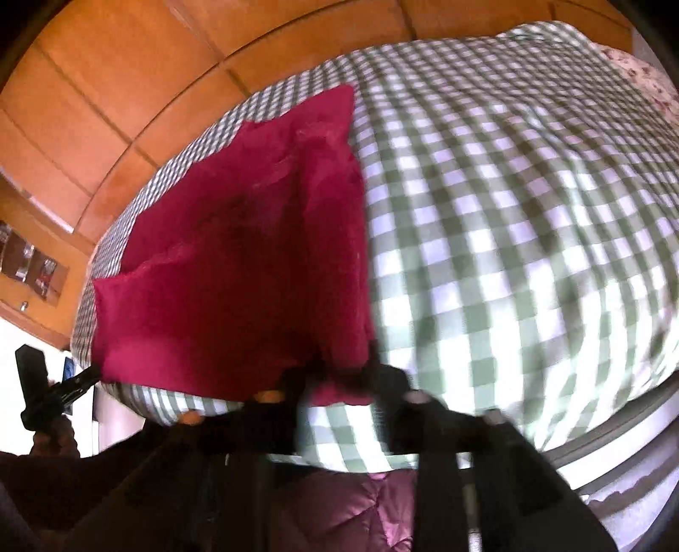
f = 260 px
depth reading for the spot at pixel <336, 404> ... 13.9 cm.
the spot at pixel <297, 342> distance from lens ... 15.2 cm.
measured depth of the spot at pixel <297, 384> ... 9.2 cm.
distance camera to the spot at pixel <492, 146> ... 15.7 cm.
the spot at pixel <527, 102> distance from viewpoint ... 16.8 cm.
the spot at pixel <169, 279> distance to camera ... 21.2 cm.
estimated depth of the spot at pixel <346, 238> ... 14.3 cm.
